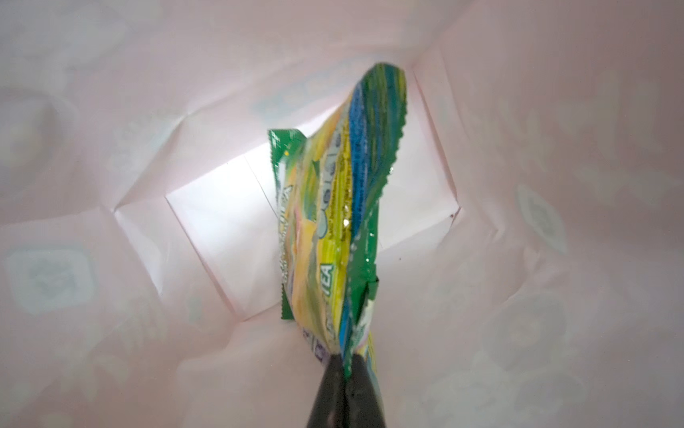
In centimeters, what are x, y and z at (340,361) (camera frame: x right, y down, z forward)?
(0.0, 4.6, 8.8)

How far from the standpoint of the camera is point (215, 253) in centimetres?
24.5

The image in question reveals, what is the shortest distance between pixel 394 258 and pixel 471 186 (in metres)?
0.082

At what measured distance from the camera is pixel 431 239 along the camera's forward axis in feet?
0.696

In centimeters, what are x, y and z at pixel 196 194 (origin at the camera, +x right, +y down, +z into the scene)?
(-12.9, -1.6, 24.4)

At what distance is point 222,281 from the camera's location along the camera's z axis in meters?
0.240

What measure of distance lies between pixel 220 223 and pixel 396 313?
0.170 metres

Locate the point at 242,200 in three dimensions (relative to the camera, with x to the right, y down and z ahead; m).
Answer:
(-0.091, -0.011, 0.250)

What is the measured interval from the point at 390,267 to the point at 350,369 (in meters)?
0.134

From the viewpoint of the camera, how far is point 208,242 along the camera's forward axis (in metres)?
0.247

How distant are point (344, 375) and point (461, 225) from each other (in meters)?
0.163

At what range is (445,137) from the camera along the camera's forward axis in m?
0.220

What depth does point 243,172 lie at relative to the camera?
24.8 cm

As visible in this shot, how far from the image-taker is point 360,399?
71 millimetres

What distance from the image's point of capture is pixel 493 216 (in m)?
0.199

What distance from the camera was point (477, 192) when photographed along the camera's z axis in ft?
0.679

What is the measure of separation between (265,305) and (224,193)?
0.101 m

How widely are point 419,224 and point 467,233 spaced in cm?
3.7
